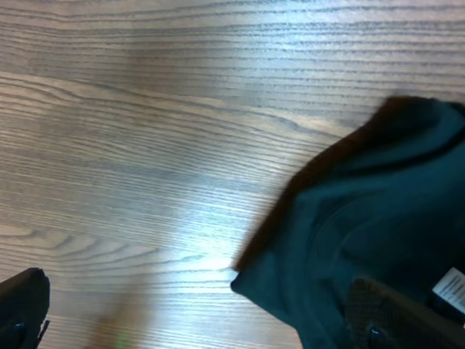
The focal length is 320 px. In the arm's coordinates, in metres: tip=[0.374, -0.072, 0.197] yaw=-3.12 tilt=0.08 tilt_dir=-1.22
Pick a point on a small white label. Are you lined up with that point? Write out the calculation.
Small white label: at (457, 290)
Spot straight below the gripper: (205, 129)
Gap right in the picture ~ 0.211 m
Gap up in the picture ~ -0.113 m
Picture right, in the arm's axes = (cos(yaw), sin(yaw)) = (cos(-3.12), sin(-3.12)) = (-1.000, -0.022)
Picture up, in the arm's axes = (-sin(yaw), cos(yaw)) = (0.022, -1.000)
Move = gap right * picture right + gap up * picture up = 0.211 * (-1.000, -0.022) + (-0.113) * (0.022, -1.000) = (-0.213, 0.108) m
New position = tip + move = (0.374, -0.072) + (-0.213, 0.108) = (0.161, 0.036) m
Length of the move = sqrt((-0.213)**2 + 0.108**2) = 0.239 m
Lined up (within 0.02 m)? 0.239 >= 0.02, so no
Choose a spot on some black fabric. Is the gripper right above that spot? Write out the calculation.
Black fabric: at (399, 218)
Spot straight below the gripper: (205, 129)
Gap right in the picture ~ 0.178 m
Gap up in the picture ~ -0.071 m
Picture right, in the arm's axes = (cos(yaw), sin(yaw)) = (cos(-3.12), sin(-3.12)) = (-1.000, -0.022)
Picture up, in the arm's axes = (-sin(yaw), cos(yaw)) = (0.022, -1.000)
Move = gap right * picture right + gap up * picture up = 0.178 * (-1.000, -0.022) + (-0.071) * (0.022, -1.000) = (-0.180, 0.067) m
New position = tip + move = (0.374, -0.072) + (-0.180, 0.067) = (0.194, -0.005) m
Length of the move = sqrt((-0.180)**2 + 0.067**2) = 0.192 m
Lined up (within 0.02 m)? 0.192 >= 0.02, so no
